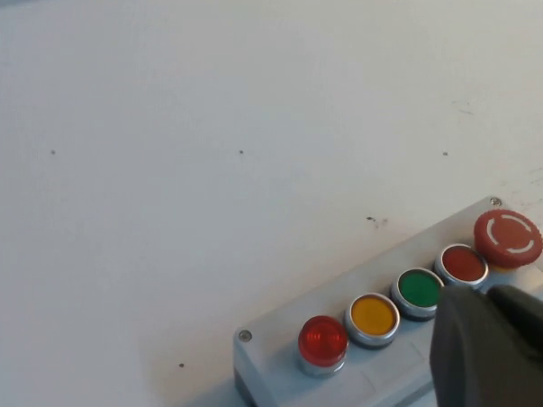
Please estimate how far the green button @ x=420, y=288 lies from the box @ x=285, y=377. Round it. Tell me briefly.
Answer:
Around 9 centimeters.
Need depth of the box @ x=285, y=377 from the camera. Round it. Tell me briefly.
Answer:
28 centimeters or so.
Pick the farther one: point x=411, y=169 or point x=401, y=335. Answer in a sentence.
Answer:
Point x=411, y=169 is further away.
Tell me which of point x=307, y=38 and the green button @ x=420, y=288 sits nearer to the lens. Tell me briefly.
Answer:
The green button @ x=420, y=288, I think.
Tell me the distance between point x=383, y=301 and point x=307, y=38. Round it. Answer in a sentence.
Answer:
My estimate is 35 centimeters.
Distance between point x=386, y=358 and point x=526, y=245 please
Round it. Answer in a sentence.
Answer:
I'd say 10 centimeters.
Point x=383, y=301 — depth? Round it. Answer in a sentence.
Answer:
It's about 29 centimeters away.
